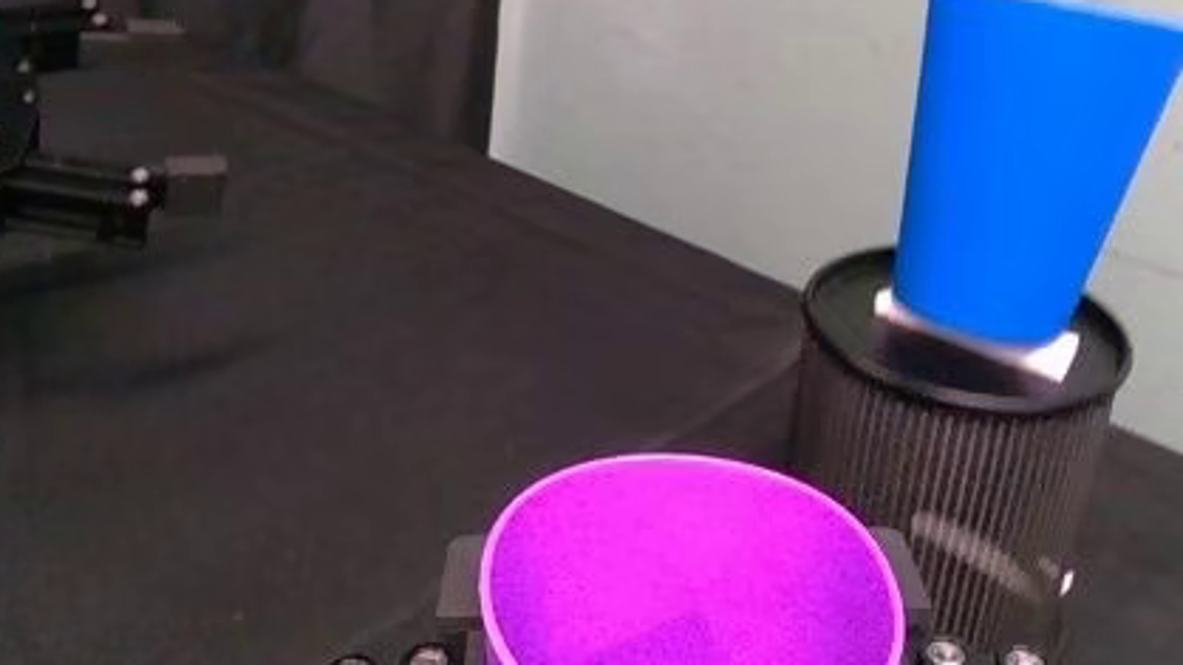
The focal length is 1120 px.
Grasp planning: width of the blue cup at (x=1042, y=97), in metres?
Close to 0.050 m.
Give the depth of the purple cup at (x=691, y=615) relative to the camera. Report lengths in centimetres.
Approximately 16.7 cm.
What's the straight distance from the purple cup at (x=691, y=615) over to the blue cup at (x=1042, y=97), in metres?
approx 0.148 m
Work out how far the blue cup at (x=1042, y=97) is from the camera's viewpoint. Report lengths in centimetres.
Its depth is about 25.1 cm.
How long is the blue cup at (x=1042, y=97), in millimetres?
around 83 mm
